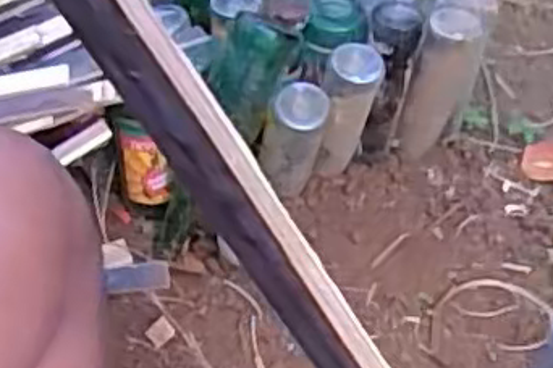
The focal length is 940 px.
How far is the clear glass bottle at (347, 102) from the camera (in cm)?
105.1
